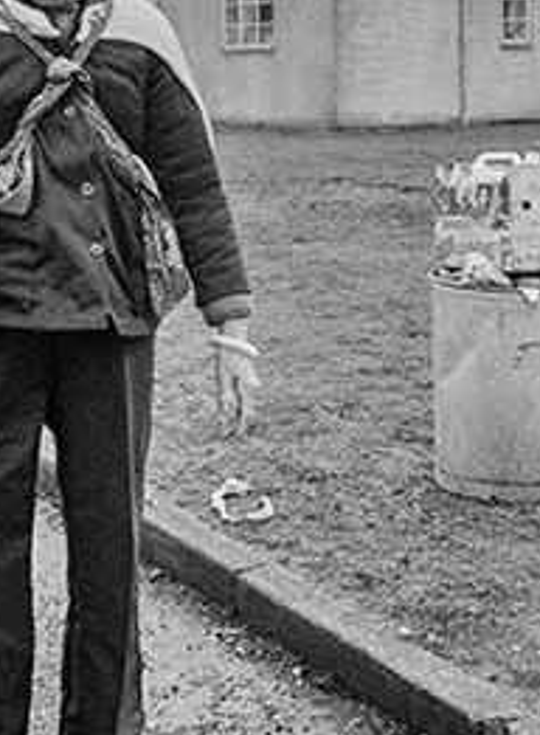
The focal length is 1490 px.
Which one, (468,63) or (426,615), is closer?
(426,615)

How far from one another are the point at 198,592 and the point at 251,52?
21746 mm

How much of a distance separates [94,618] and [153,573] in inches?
62.7

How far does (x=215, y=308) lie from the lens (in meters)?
3.29

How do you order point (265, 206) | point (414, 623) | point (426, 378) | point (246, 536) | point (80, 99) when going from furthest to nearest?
1. point (265, 206)
2. point (426, 378)
3. point (246, 536)
4. point (414, 623)
5. point (80, 99)

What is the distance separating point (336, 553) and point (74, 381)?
1783 mm

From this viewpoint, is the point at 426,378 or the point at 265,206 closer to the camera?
the point at 426,378

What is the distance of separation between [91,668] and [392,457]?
254cm

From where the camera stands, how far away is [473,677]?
374cm

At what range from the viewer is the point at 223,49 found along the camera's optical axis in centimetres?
2625

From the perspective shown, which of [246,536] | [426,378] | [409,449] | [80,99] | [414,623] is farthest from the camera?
[426,378]

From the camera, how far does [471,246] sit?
195 inches

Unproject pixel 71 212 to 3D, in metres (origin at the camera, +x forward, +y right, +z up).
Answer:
(2.94, -0.39, 0.30)

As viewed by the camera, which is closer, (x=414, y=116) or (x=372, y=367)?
(x=372, y=367)

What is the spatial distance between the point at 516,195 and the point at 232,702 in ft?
6.30

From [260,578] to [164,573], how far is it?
0.53 m

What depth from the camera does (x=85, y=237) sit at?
2.96m

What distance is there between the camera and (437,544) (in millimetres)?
4745

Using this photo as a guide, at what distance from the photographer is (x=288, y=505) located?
5.16 meters

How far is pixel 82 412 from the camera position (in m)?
3.12

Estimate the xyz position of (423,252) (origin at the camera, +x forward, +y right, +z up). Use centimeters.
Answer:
(1117, 115, 87)

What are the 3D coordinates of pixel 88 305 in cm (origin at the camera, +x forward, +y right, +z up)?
(295, -36, 12)

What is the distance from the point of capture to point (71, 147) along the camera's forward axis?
2.94 m
